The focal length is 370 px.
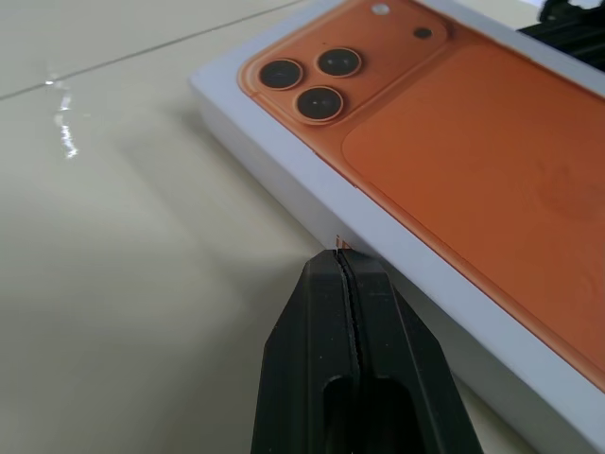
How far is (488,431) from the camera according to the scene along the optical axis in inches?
3.42

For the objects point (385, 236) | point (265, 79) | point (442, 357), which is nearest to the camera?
point (442, 357)

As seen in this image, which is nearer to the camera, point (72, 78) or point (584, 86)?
point (584, 86)

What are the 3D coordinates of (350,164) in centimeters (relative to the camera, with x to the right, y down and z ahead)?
(1.2, -1.7, 9.6)

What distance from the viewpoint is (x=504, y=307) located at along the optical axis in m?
0.076

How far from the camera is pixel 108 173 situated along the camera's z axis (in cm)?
11.5

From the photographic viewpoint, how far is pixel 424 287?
0.080 meters

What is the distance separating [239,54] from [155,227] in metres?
0.063

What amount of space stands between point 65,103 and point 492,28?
15.0 cm

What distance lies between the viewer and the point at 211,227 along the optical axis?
109 millimetres

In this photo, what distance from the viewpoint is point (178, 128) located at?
0.135 meters

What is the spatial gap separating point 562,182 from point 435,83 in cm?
4.4

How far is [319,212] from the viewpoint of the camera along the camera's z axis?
0.315 feet

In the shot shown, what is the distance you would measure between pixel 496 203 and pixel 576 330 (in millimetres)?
32

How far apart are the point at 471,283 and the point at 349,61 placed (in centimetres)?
7.6

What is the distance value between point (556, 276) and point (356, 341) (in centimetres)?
4.9

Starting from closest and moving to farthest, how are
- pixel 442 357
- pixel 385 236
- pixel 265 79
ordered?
pixel 442 357 → pixel 385 236 → pixel 265 79

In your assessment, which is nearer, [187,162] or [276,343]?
[276,343]

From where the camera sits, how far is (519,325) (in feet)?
0.244

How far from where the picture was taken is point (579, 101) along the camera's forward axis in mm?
103

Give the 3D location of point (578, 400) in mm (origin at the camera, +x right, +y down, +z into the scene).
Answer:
(52, 32, 69)

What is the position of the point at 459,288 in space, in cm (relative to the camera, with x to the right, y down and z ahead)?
(3.3, 1.3, 7.9)

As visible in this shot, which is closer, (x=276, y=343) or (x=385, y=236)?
(x=276, y=343)
